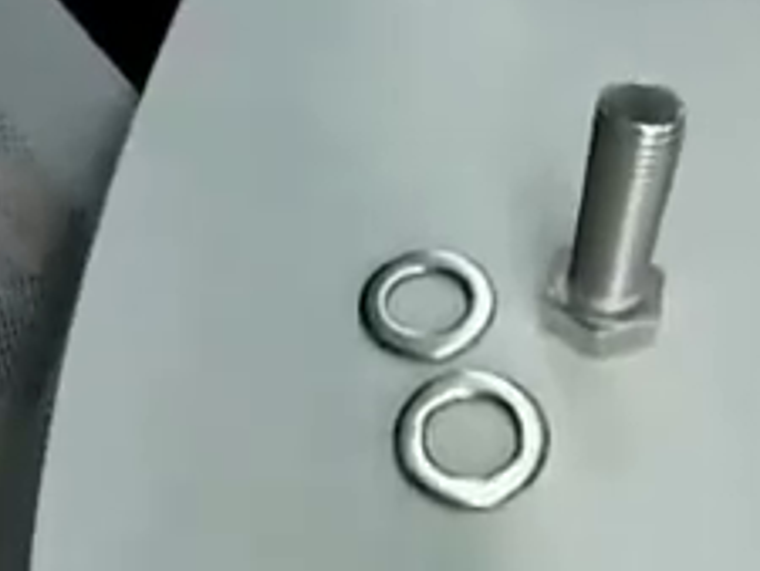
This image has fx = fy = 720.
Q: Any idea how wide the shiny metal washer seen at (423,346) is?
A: I'd put it at 3.5cm.
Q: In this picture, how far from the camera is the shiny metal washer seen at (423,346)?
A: It's about 18.0cm away.
